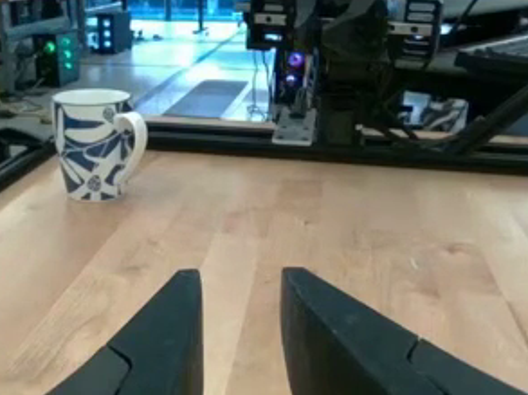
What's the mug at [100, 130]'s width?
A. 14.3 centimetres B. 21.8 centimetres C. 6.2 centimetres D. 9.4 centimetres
D
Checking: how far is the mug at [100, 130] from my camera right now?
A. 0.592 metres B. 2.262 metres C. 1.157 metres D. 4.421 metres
A
